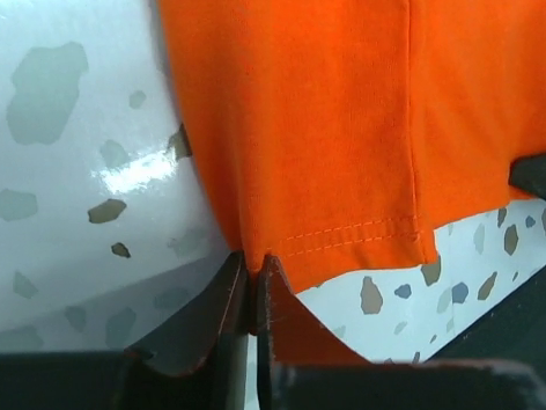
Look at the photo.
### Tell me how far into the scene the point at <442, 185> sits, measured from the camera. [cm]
19.7 centimetres

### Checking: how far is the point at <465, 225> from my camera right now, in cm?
22.5 centimetres

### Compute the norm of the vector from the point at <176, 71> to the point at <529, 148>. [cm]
18.7 centimetres

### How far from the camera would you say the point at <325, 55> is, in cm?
14.9 centimetres

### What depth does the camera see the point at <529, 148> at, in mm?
226 millimetres

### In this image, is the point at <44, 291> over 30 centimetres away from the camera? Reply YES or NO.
NO

